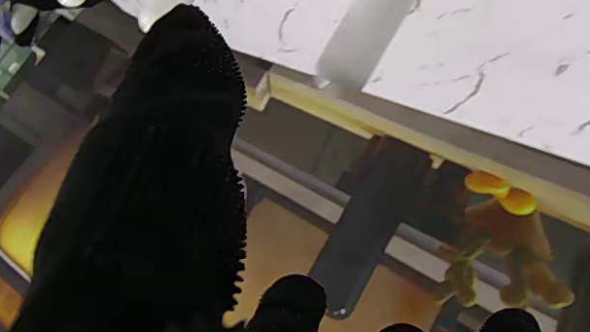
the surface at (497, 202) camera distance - 647 mm
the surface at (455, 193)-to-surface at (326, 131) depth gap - 144 mm
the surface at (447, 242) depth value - 668 mm
